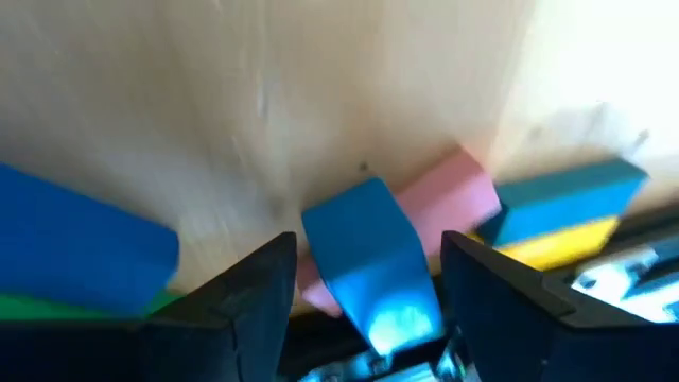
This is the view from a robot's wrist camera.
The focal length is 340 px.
1. What's the distance from my viewpoint to the pink block at pixel (x=460, y=202)?
4.8 inches
2. i need the depth for the teal-and-yellow block at pixel (x=561, y=207)
5.6 inches
3. the spot at pixel (x=422, y=318) further from lens than the spot at pixel (x=595, y=218)
no
4. Of the spot at pixel (x=408, y=275) and the spot at pixel (x=282, y=50), which is a longer way from the camera?
the spot at pixel (x=408, y=275)
5. Roughly how far is the larger blue block at pixel (x=79, y=249) from the pink block at pixel (x=460, y=202) in the actual scene?
4.5 inches
6. I want to know how far the larger blue block at pixel (x=79, y=249) is from the camera.
3.4 inches
7. Is it the case that the spot at pixel (x=22, y=18) is closer to the camera than the spot at pixel (x=244, y=114)?
yes
8. the spot at pixel (x=37, y=309) further than 2 inches from cam
yes
